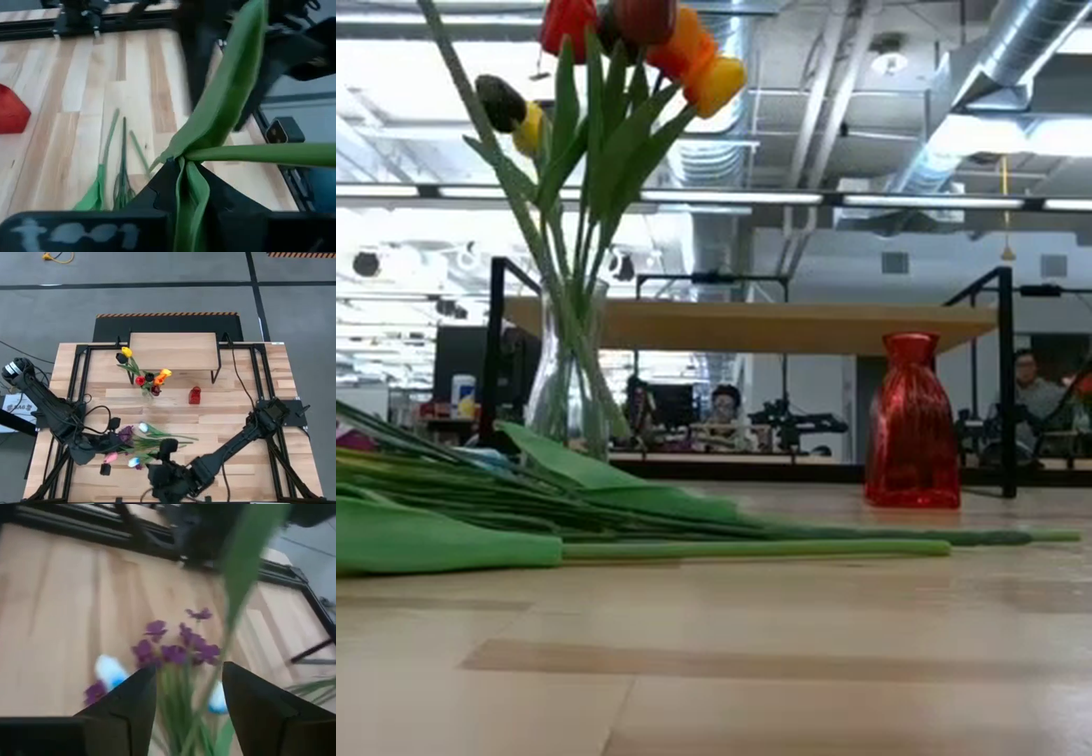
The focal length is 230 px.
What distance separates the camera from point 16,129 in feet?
1.273

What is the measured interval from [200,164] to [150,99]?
0.361 meters

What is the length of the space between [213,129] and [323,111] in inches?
74.78

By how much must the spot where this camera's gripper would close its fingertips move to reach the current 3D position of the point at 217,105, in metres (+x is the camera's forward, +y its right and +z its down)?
(-0.001, 0.016, -0.030)

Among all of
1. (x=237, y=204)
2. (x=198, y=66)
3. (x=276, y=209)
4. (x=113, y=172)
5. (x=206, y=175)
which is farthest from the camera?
(x=113, y=172)

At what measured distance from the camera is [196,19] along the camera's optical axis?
14.2 cm

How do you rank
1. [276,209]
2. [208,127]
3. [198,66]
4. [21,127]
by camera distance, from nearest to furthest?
1. [208,127]
2. [198,66]
3. [276,209]
4. [21,127]

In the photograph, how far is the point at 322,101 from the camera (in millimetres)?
1723

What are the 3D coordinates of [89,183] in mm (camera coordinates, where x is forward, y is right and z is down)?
(333, -117, 85)

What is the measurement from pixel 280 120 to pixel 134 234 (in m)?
0.349

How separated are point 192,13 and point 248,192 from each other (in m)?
0.263

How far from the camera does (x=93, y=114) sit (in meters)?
0.421

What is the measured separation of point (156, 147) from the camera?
37.4cm

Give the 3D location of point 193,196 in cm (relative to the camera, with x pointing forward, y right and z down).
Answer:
(8.1, 0.9, 2.6)

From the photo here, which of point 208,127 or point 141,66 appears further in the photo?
point 141,66

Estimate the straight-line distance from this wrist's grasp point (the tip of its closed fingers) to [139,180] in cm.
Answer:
23.9

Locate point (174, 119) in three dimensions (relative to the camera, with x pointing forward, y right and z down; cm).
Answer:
(41.3, 1.2, -1.2)

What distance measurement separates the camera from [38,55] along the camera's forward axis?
55.3 cm

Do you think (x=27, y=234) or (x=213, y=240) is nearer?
(x=27, y=234)

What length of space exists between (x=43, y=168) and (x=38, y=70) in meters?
0.277

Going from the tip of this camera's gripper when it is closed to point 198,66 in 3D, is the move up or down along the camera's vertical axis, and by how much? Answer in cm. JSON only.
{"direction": "up", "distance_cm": 5.8}

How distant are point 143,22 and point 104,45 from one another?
5.09 inches

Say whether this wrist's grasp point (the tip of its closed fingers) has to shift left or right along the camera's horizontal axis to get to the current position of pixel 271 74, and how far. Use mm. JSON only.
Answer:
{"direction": "right", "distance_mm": 64}

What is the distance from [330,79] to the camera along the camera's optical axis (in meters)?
1.887

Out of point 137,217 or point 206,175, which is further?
point 206,175

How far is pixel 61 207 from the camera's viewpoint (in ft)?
1.013

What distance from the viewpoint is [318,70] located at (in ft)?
0.624
